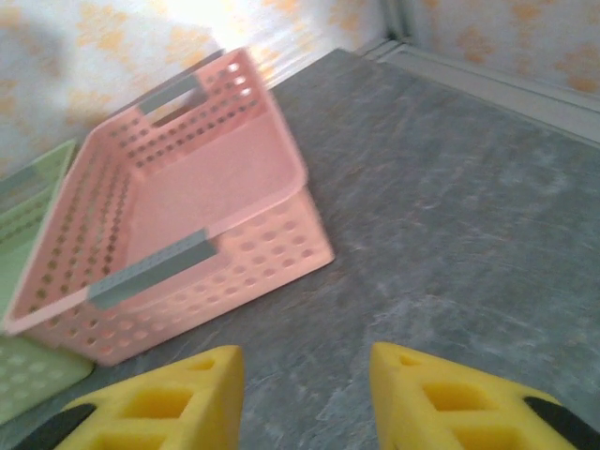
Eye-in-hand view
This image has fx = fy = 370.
- Which sits further from the lens, pixel 335,93 or pixel 240,200? Tell me briefly.
- Farther: pixel 335,93
- How far is pixel 483,238 from me, looking through this camera? Answer in a sentence.
- It's 23.1 centimetres away.
- From where this photo was taken, how far away is the pink basket seen at 187,216? Tell me briefly.
- Depth: 37.1 centimetres.
- What's the depth to pixel 582,240? Tell me briefly.
- Somewhere near 20.6 centimetres.
- Need to know how much deeper pixel 158,38 is than pixel 309,289. Tell me briefly.
- Something like 17.8 centimetres.
- What depth does the camera see pixel 174,110 at? Tell me briefly.
- Roughly 46.1 centimetres.
